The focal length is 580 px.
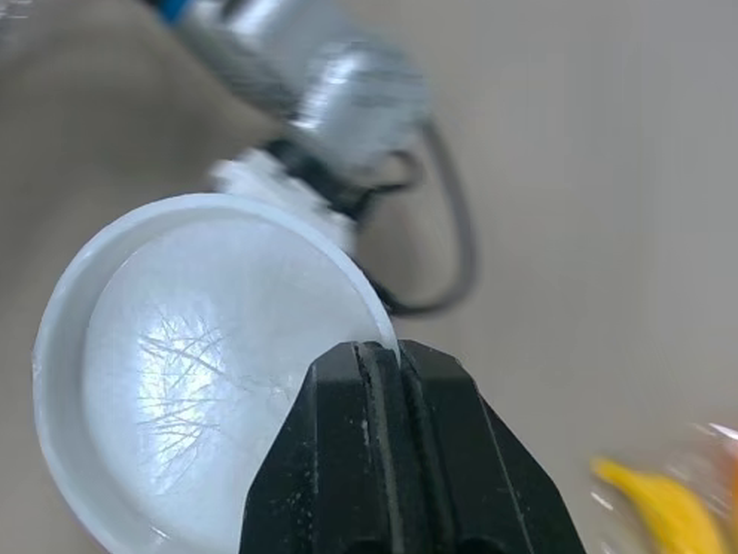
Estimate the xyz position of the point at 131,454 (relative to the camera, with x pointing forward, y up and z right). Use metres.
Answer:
(0.106, -0.034, -0.045)

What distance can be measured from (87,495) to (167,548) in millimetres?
18

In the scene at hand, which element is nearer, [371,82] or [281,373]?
[281,373]

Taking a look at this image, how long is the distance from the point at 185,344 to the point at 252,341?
0.013 m

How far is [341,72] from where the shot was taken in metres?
0.243

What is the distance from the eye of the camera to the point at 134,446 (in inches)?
4.19

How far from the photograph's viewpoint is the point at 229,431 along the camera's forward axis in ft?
0.354

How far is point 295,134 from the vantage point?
0.811ft

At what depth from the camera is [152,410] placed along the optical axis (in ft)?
0.354

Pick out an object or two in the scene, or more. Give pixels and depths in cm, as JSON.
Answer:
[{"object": "translucent lid", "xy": [186, 423], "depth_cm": 10.8}]

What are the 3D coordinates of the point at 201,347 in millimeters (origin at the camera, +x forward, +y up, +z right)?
(110, -14, -32)

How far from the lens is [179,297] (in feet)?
0.359

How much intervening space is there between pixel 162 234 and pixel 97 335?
0.078 ft

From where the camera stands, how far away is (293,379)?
10.8 centimetres

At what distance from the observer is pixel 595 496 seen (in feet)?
1.157

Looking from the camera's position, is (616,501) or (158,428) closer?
(158,428)

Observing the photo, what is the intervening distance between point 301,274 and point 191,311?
23mm

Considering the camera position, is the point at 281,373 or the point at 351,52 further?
the point at 351,52
